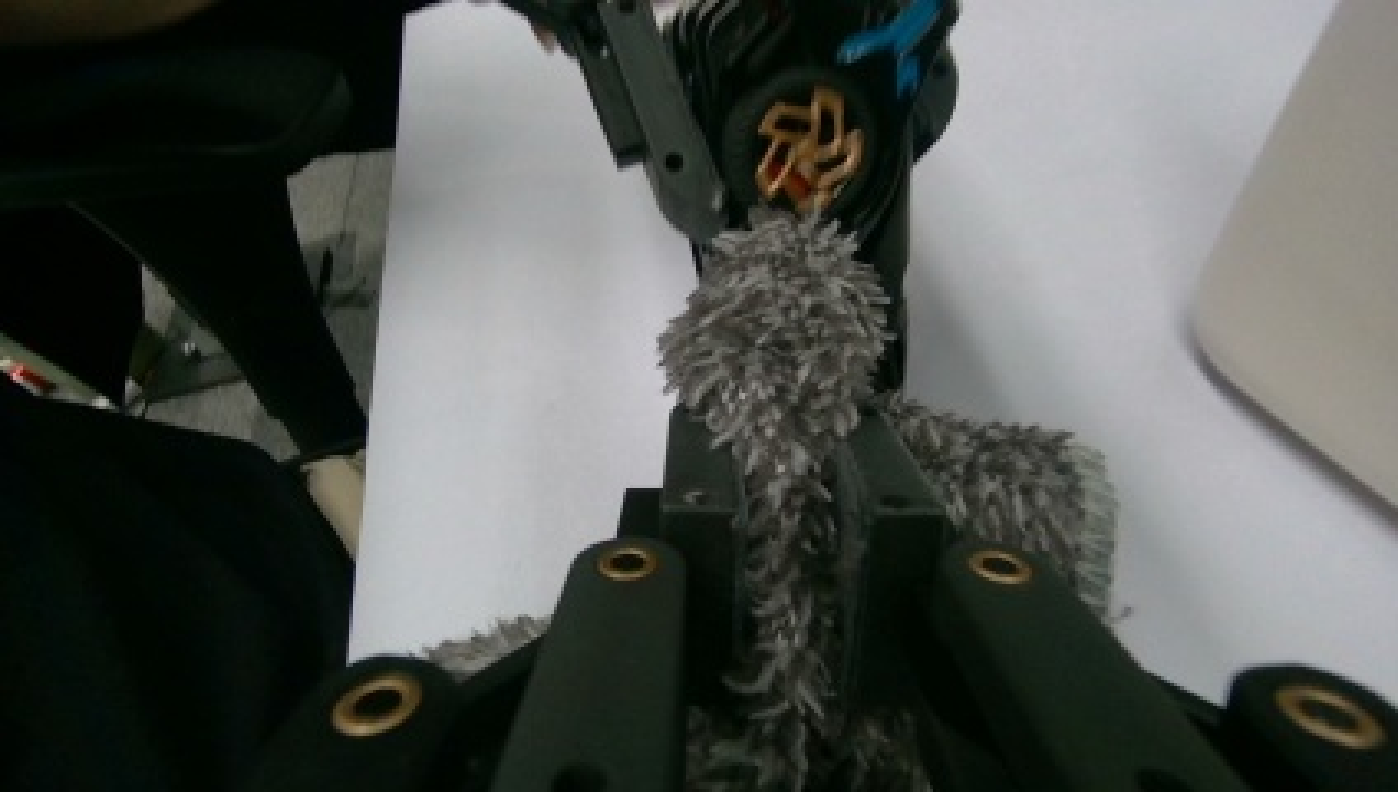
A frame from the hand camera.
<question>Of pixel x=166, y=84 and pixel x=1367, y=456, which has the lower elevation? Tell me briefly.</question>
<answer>It's pixel x=1367, y=456.</answer>
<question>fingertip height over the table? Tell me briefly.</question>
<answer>I'd estimate 98 millimetres.</answer>
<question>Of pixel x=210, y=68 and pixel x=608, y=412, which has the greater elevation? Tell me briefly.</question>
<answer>Pixel x=210, y=68 is higher.</answer>
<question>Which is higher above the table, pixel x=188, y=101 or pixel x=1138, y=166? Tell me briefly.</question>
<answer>It's pixel x=188, y=101.</answer>
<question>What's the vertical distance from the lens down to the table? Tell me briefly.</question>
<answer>The camera is at 193 millimetres.</answer>
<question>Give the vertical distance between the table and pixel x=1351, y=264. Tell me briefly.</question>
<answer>It's 59 millimetres up.</answer>
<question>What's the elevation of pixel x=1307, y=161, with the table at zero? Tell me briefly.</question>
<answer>It's 74 millimetres up.</answer>
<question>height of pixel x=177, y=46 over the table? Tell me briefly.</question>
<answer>Its height is 55 millimetres.</answer>
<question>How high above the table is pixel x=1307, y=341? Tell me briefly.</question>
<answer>Its height is 35 millimetres.</answer>
